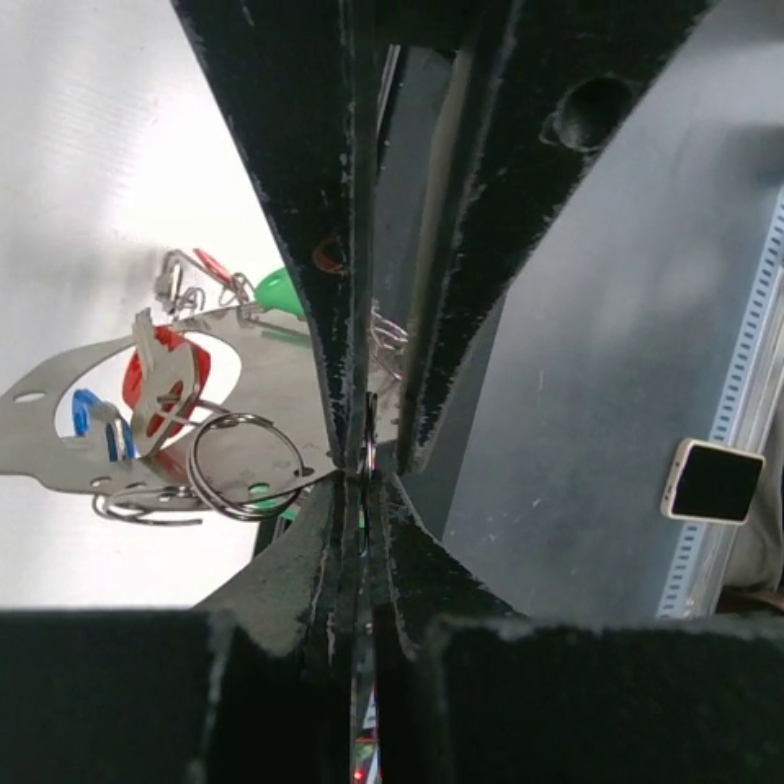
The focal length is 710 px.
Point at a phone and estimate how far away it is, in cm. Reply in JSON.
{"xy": [712, 481], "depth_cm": 71.5}
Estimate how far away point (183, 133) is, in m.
0.355
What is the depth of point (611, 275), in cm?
57.5
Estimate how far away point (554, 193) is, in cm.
8.7
